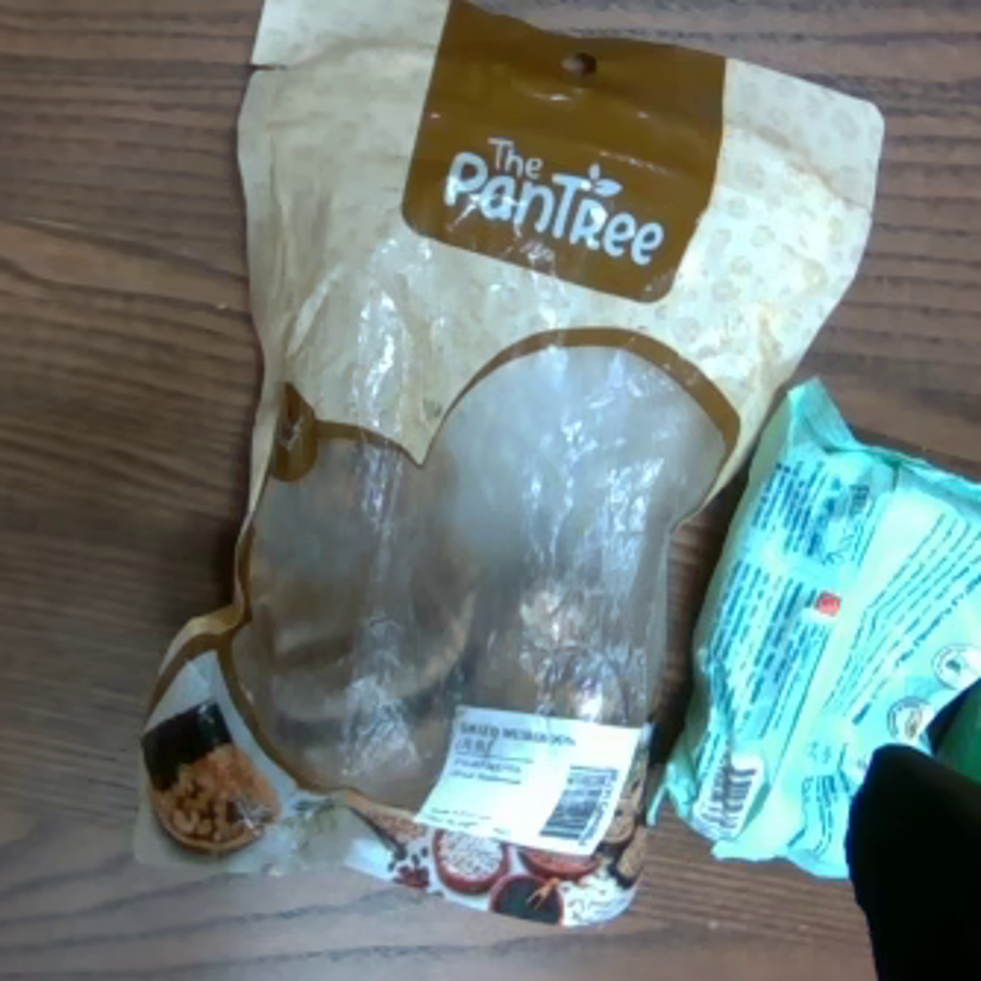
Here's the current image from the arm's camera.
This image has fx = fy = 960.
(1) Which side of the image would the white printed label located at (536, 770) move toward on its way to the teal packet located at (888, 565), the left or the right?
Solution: right
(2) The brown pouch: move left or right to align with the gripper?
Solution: left
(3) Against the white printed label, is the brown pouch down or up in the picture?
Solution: up
